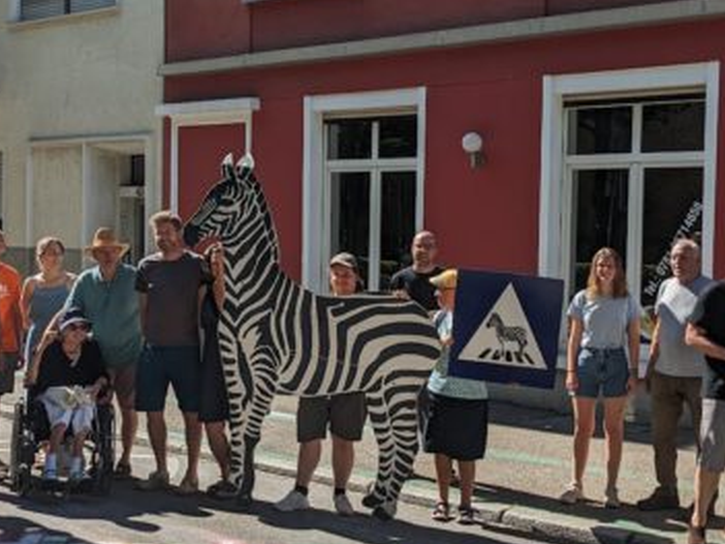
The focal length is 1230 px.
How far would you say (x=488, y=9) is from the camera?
41.7 ft

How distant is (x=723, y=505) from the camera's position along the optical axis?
842 cm

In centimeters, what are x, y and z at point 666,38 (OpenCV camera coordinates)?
(278, -214, 1135)

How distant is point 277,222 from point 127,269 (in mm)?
6196

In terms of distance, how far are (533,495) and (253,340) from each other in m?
2.27

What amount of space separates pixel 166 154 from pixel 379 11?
4.10 m

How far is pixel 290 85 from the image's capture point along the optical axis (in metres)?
14.6

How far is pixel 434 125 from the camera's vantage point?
13169mm

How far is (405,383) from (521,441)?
9.81 ft

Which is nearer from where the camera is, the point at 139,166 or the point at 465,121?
the point at 465,121

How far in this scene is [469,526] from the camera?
8022mm

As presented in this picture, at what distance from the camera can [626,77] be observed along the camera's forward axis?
11610 mm

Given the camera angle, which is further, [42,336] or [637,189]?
[637,189]

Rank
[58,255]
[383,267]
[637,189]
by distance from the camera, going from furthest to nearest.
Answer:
[383,267]
[637,189]
[58,255]

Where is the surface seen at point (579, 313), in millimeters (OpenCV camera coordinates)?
(1491, 284, 8536)

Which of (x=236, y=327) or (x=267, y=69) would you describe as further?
(x=267, y=69)

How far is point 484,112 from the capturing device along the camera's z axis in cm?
1273

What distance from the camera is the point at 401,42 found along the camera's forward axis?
13.3 meters

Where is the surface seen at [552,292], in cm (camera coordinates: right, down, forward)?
(121, 13, 790)

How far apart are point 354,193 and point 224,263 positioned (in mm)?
6206

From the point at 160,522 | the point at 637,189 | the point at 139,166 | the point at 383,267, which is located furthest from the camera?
the point at 139,166

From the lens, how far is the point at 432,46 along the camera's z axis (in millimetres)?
13045

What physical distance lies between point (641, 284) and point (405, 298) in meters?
4.58
